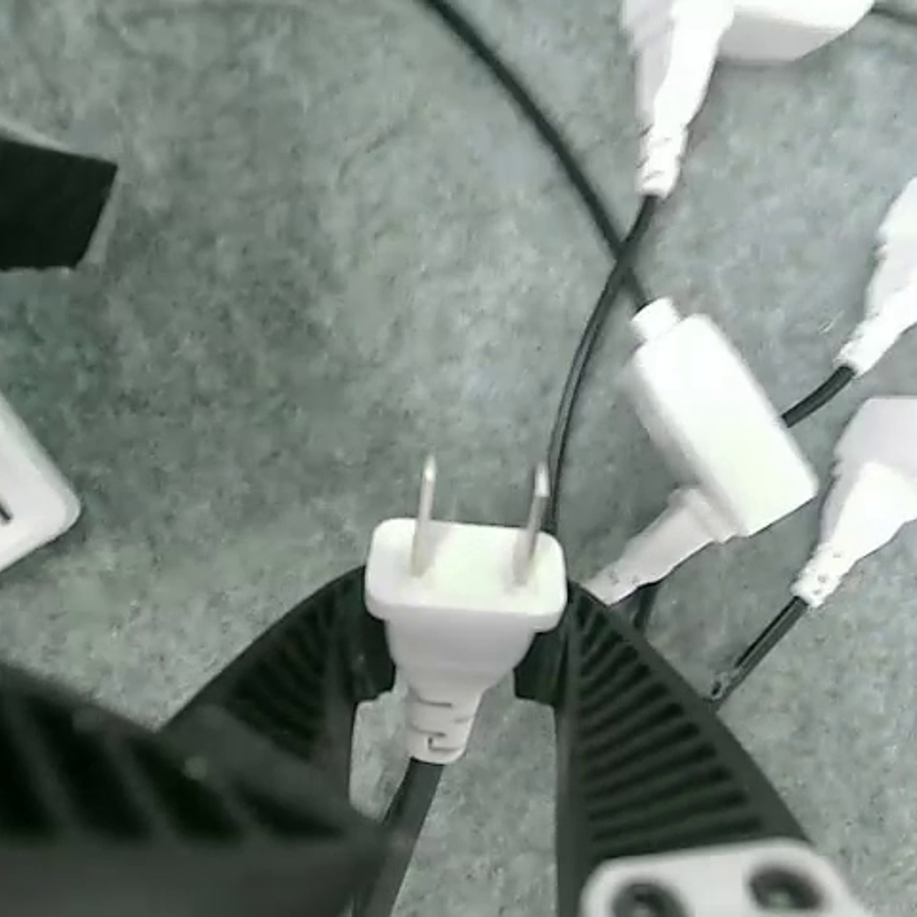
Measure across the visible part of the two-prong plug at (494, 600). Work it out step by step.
Real span ≈ 2.3 cm
Opposite edges: (386, 622), (566, 586)
Span in the image = sqrt((566 - 386)^2 + (622 - 586)^2) = 184 px
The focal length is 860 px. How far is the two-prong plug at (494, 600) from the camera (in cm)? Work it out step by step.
Depth = focal length * real span / span in the image = 860 * 2.3 / 184 = 10.7 cm
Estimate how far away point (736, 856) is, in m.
0.077
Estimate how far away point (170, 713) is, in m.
0.186
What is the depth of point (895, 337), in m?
0.224
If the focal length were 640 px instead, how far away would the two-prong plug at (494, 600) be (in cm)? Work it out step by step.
Depth = focal length * real span / span in the image = 640 * 2.3 / 184 = 8.0 cm
